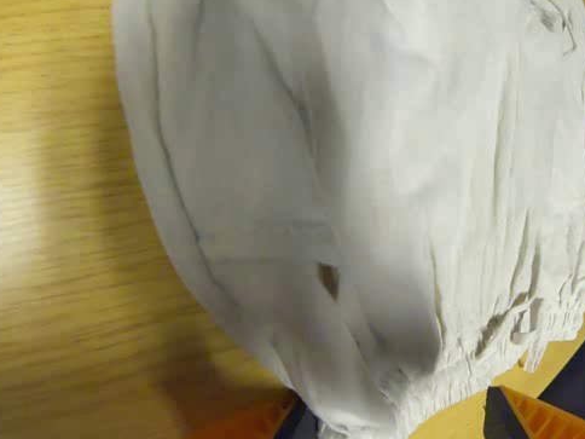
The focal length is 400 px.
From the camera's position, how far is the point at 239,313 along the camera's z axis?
0.377 ft

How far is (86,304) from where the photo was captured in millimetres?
95

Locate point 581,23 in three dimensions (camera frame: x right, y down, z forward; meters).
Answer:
(0.248, -0.213, 0.237)

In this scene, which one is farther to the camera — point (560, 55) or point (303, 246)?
point (560, 55)

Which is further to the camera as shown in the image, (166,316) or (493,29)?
(493,29)

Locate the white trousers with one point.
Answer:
(364, 96)

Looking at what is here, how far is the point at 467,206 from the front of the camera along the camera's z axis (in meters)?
0.159

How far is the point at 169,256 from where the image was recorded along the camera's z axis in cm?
10.7

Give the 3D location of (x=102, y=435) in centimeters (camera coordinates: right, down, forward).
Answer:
(-6.7, 7.5, 9.5)

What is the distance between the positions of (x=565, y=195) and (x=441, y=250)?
0.517ft

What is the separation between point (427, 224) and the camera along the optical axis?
0.143 m

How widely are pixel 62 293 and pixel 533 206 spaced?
0.234m

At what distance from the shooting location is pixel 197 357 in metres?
0.113

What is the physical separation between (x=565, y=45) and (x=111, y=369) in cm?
34.8

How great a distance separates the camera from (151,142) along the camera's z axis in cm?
9.9

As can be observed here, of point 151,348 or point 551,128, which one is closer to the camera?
point 151,348

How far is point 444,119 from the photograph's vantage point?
0.144 m

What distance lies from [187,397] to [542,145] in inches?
9.33
